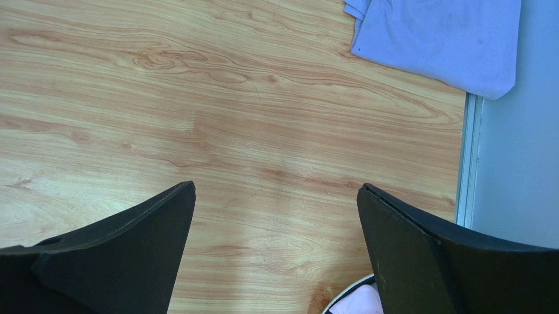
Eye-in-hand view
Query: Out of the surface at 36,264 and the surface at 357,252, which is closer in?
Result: The surface at 36,264
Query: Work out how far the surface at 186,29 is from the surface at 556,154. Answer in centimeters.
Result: ~45.6 cm
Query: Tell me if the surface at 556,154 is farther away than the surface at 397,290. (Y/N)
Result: Y
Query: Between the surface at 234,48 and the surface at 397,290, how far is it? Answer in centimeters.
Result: ~31.1 cm
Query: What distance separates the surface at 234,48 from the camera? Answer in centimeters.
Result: ~33.8 cm
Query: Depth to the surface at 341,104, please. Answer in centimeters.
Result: ~35.2 cm
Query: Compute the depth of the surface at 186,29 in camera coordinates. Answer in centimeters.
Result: ~33.1 cm
